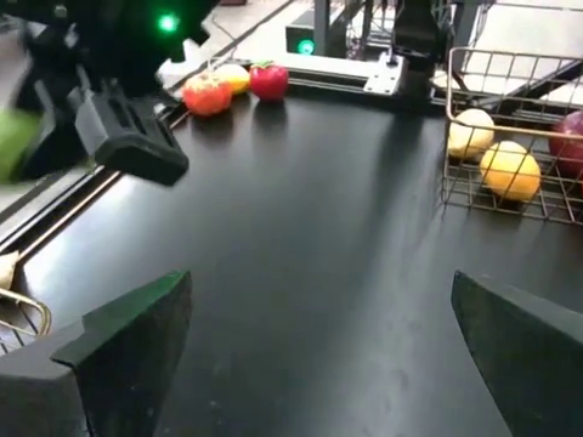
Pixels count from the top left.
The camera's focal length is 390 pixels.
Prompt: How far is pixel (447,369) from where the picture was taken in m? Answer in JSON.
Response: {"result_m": 0.328}

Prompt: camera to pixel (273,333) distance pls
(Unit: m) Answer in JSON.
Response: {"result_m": 0.359}

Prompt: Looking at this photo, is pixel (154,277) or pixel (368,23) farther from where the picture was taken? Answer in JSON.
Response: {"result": "pixel (368,23)"}

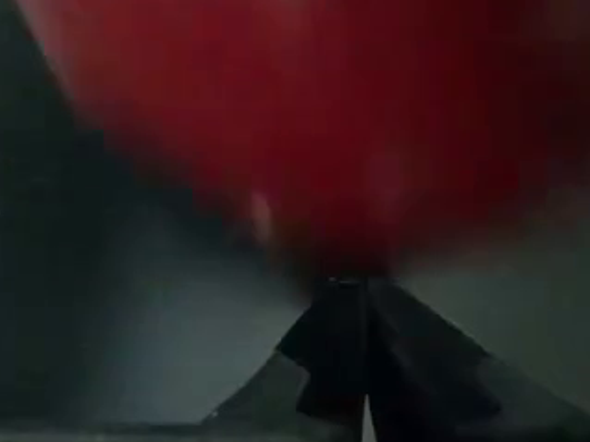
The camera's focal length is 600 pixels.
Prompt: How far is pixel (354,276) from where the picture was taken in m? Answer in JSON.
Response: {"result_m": 0.100}

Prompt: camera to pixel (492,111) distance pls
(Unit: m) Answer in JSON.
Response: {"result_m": 0.091}

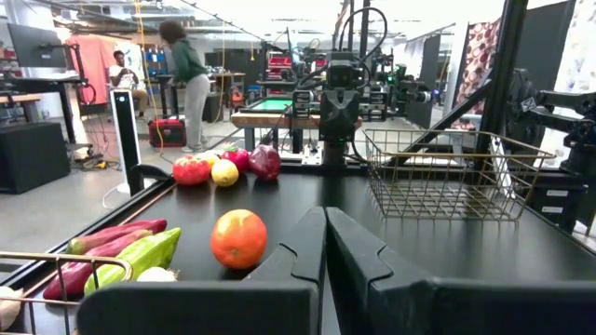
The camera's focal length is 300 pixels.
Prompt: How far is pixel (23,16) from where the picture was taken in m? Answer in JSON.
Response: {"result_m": 3.638}

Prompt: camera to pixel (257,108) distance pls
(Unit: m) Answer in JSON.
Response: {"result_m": 2.050}

